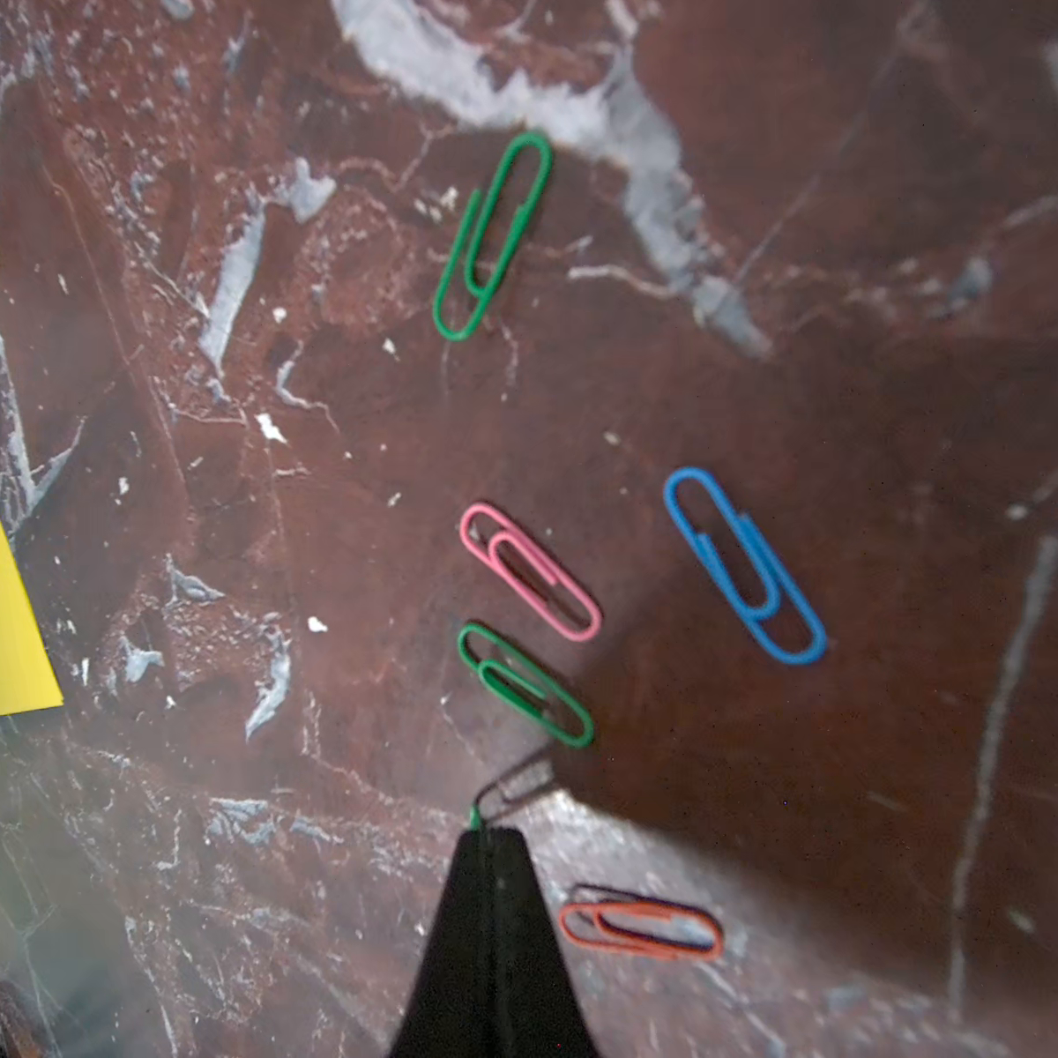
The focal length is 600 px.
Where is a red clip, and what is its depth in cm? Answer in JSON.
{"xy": [510, 534], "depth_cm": 9.7}
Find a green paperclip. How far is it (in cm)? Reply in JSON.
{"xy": [527, 137], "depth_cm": 8.2}
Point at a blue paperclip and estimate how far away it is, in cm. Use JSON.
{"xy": [779, 585], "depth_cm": 7.7}
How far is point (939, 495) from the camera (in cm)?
6.6
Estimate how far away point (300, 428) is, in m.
0.120
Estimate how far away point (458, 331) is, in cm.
9.5
